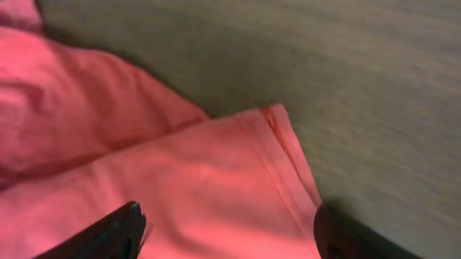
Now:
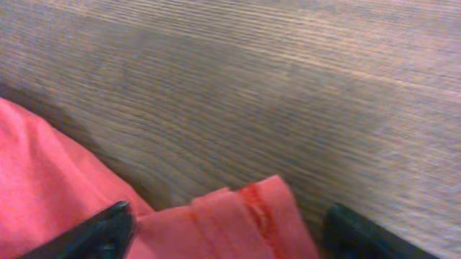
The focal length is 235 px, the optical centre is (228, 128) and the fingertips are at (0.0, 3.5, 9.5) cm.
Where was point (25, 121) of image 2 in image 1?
[131, 70]
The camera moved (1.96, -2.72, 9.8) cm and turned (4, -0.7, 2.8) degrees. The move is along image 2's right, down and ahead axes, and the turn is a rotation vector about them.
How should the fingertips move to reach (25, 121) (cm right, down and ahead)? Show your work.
In image 1: (131, 70)
Lens distortion: small
Without the rotation = (131, 70) rotated by (-4, 0.7, -2.8) degrees = (133, 92)
Shift in x = 133 − 25 = 108 px
Pixels from centre = 133 − 228 = -95 px
Depth = (focal length × move right − pixels from centre × move ahead) ÷ shift = (235 × 1.96 − (-95) × 9.8) ÷ 108 = (460.6 − (-931)) ÷ 108 = 1391.6 ÷ 108 = 12.9 cm
Right of the camera ≈ -11.3 cm
Down from the camera ≈ -0.4 cm
From the fingertips = (right, down, depth) − fingertips = (-11.3, -0.4, 12.9) − (0.0, 3.5, 9.5) = (-11.3, -3.9, 3.4) cm
Between the fingers? no
